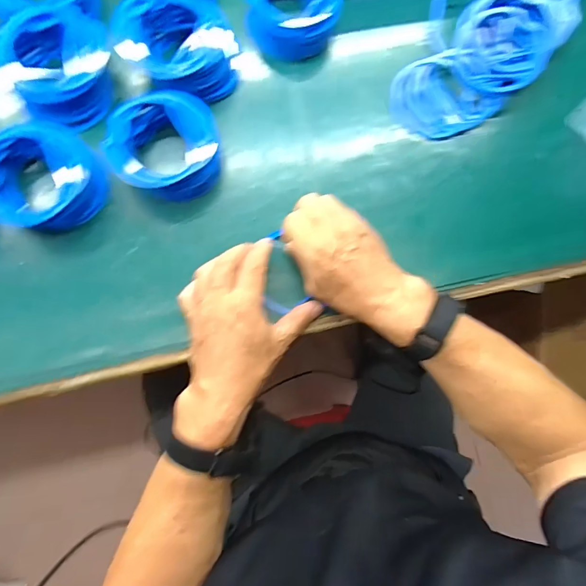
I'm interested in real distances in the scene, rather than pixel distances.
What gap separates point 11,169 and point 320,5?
0.362m

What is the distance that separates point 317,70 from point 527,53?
242mm

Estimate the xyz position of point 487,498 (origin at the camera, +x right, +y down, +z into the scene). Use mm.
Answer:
(359, 381, 650)

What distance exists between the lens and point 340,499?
35.1 cm

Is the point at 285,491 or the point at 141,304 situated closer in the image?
the point at 141,304

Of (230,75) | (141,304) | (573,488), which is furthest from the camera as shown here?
(230,75)

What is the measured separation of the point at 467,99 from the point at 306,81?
19.0 cm

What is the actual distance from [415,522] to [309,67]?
494mm

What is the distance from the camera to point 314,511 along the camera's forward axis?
0.345 m

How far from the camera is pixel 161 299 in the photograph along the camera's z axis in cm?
39.7

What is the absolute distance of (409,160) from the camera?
0.429 m

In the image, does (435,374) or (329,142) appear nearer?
(435,374)

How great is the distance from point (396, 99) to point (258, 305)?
0.968ft

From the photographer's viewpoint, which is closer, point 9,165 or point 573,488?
point 573,488

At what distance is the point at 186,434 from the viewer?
1.040 feet

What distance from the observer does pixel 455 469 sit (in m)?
0.500

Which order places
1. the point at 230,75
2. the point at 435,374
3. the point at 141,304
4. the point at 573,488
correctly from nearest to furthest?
the point at 573,488 → the point at 435,374 → the point at 141,304 → the point at 230,75

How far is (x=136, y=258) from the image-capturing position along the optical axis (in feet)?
1.305

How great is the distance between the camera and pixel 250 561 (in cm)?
29.3

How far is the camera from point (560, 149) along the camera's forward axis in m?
0.448

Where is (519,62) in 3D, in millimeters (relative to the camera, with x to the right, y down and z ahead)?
(263, -265, 430)

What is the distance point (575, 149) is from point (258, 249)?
0.411 meters

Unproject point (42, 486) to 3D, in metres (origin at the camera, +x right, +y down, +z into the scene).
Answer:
(-0.898, 0.700, 1.381)
